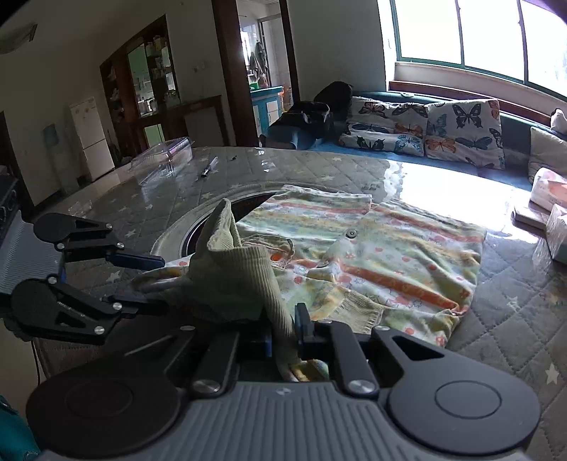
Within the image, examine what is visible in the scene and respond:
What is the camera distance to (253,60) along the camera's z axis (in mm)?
3309

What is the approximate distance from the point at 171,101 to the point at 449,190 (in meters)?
3.195

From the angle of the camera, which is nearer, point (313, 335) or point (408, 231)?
point (313, 335)

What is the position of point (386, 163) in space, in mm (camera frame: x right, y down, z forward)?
(226, -180, 524)

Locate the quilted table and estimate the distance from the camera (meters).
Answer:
(503,319), 0.185 meters

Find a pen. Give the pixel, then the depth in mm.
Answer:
(209, 166), 615 mm

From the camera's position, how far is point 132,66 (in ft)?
10.139

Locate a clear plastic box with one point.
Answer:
[163, 159]

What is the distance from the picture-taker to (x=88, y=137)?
3147mm

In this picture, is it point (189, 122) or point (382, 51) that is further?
point (189, 122)

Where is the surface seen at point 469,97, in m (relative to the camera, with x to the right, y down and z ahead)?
(1.520, -1.204, 1.484)

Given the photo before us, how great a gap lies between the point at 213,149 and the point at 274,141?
80.9 centimetres

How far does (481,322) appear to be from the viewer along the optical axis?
0.627 ft

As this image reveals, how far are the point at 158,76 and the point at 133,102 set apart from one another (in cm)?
104.3

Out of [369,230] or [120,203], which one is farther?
[120,203]

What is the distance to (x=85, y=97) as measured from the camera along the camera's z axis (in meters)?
3.085

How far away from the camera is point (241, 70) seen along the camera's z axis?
2345mm

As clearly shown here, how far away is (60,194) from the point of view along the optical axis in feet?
10.826

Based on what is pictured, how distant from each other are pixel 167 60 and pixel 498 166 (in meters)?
3.814

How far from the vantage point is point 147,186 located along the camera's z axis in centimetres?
60.8

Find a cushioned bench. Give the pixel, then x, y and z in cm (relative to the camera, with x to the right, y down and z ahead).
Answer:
[425, 127], at (96.3, -79.7, 146.0)

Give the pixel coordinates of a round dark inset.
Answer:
[198,230]
